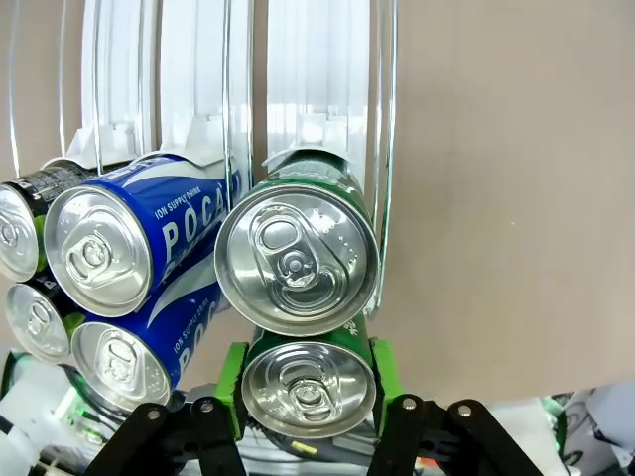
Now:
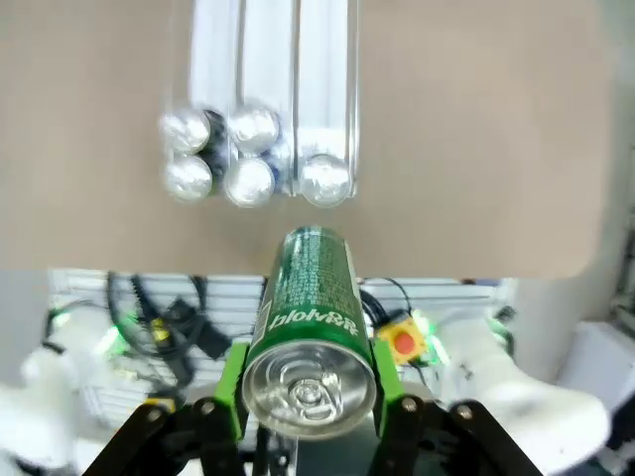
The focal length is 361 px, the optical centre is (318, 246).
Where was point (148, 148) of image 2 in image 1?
hidden
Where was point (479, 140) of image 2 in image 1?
[602, 193]
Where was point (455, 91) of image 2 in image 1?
[575, 101]
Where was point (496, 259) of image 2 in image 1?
[583, 368]
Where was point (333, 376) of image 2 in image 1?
moved
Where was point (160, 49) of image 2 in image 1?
[40, 36]
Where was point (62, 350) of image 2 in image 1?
[11, 426]
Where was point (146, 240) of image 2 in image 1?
hidden
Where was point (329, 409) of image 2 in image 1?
moved
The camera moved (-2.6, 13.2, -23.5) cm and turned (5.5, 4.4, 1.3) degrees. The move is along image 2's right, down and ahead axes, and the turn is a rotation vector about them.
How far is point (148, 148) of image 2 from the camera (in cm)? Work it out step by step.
In image 1: hidden, so can't triangulate
Depth by eye ≈ 47.4 cm
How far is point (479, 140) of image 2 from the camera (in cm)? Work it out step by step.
In image 1: (602, 193)
Lens distortion: too large to triangulate
Depth by eye ≈ 48.4 cm
